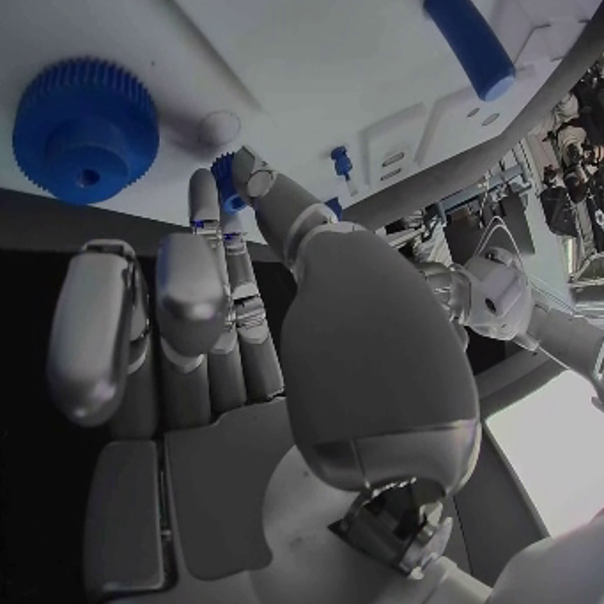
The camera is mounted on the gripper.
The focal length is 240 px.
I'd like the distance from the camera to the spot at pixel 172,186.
Somewhere near 12.9 cm.
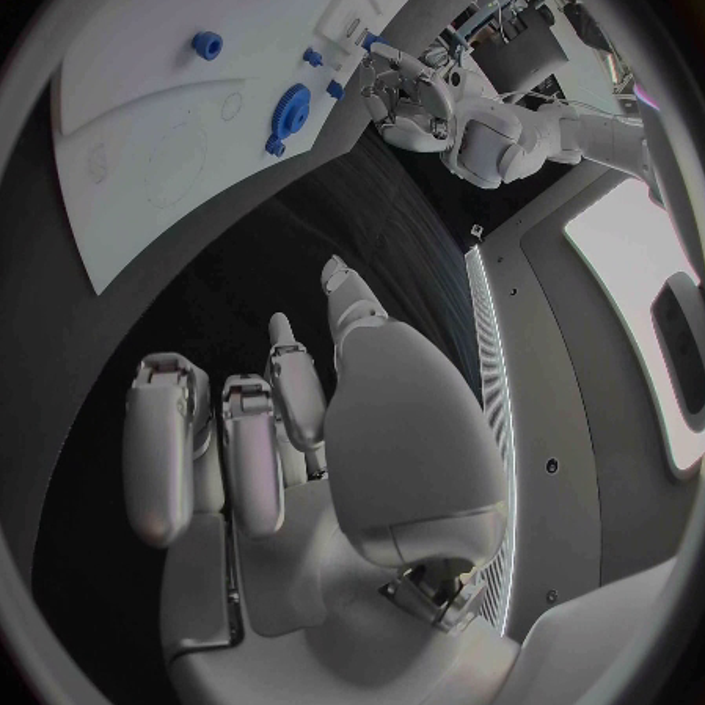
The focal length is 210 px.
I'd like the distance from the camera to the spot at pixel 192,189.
Somewhere near 14.4 cm.
